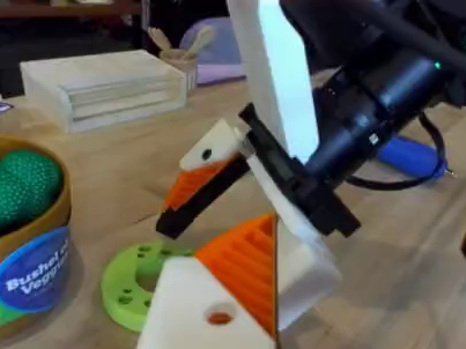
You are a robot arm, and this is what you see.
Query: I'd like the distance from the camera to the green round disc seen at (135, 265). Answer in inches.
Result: 13.7 in
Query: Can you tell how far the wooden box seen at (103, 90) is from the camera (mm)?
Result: 553 mm
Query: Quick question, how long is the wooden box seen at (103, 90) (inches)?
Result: 8.2 in
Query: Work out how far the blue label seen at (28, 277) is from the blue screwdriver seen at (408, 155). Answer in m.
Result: 0.477 m
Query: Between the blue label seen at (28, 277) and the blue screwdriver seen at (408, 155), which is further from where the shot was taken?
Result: the blue screwdriver
